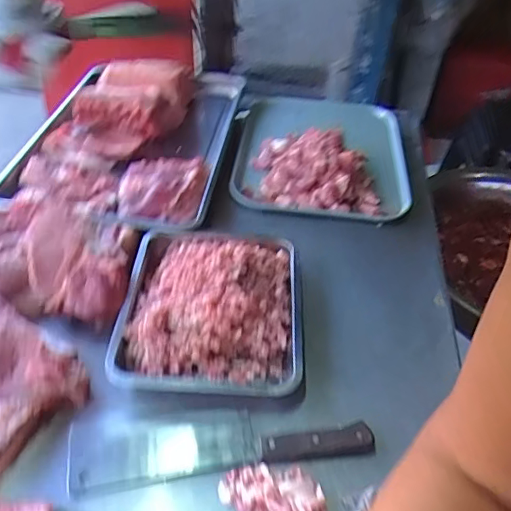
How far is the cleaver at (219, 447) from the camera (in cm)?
64.6
